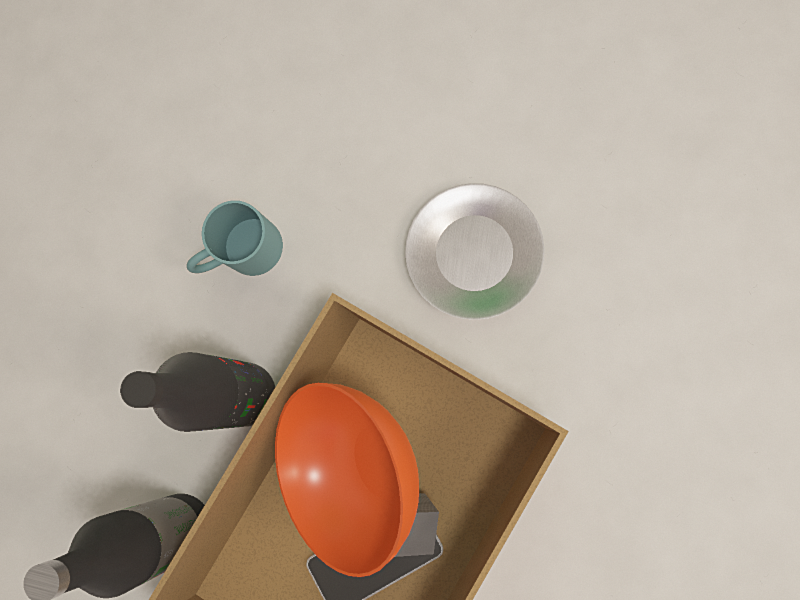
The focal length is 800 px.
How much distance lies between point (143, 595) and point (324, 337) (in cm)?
39.0

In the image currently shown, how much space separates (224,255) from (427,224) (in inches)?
9.62

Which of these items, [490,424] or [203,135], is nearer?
[490,424]

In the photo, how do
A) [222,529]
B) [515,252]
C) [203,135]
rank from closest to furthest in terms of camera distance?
[222,529]
[515,252]
[203,135]

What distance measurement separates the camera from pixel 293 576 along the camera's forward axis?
911 mm

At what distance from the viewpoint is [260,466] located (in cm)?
87.3

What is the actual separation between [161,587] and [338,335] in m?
0.309

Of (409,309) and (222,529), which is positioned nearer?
(222,529)

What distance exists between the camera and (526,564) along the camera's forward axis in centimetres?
89.1

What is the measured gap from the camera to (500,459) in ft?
2.972

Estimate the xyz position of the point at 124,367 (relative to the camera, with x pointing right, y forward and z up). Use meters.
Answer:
(-0.333, 0.966, -0.082)

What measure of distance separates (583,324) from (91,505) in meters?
0.617

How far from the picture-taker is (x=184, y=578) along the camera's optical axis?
82.3 cm

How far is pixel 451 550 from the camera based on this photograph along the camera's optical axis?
2.947 ft

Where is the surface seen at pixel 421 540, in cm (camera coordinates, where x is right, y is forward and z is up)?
(2.3, 84.7, -25.5)

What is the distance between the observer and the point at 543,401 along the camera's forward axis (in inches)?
35.92

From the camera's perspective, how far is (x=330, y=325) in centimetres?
82.0
